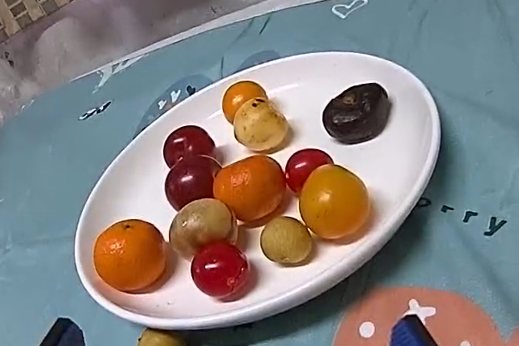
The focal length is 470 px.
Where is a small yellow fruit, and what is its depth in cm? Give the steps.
Pixel: (261, 125)
Edges: (239, 106), (280, 147)
Span in the image = √((280 − 239)² + (147 − 106)²) = 58 px
Actual span ≈ 4.1 cm
Distance = focal length × actual span ÷ span in the image = 470 × 4.1 ÷ 58 = 33.2 cm
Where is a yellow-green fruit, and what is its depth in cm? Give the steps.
Pixel: (287, 243)
Edges: (260, 240), (312, 240)
Span in the image = 312 − 260 = 52 px
Actual span ≈ 2.8 cm
Distance = focal length × actual span ÷ span in the image = 470 × 2.8 ÷ 52 = 25.3 cm
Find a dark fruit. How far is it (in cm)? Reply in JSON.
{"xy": [355, 114], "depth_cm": 29.9}
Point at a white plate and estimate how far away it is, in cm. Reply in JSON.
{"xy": [394, 164], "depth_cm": 27.9}
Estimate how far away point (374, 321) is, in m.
0.21
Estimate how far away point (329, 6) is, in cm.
51.5
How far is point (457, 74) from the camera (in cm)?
31.4
